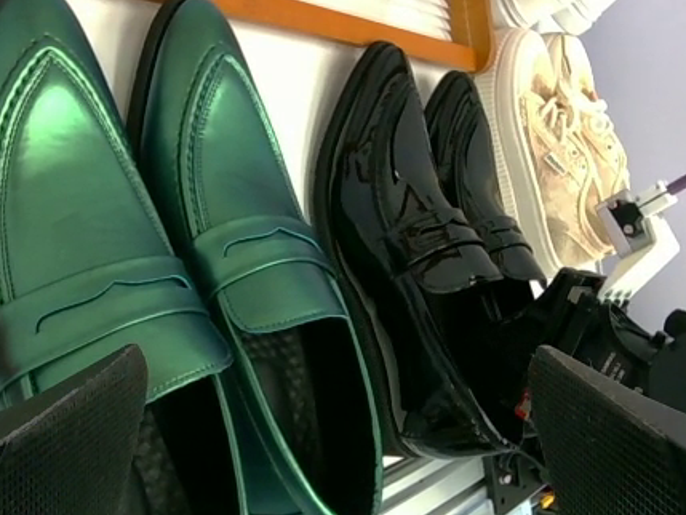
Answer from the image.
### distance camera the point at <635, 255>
366 millimetres.

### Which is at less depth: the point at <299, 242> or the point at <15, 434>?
The point at <15, 434>.

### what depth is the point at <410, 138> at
443 millimetres.

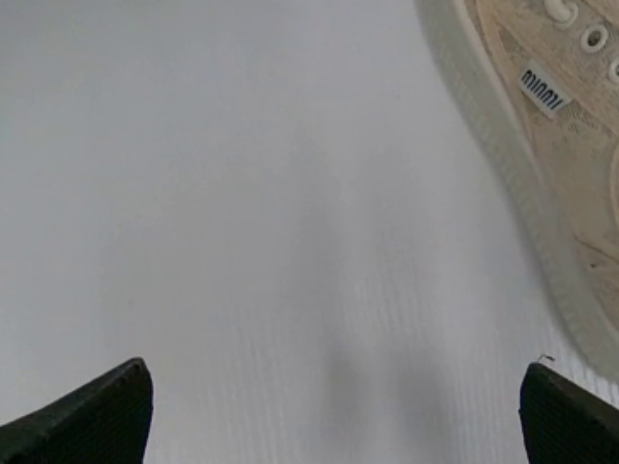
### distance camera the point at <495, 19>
244 millimetres.

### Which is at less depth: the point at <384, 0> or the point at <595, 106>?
The point at <595, 106>.

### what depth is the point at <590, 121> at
209 millimetres.

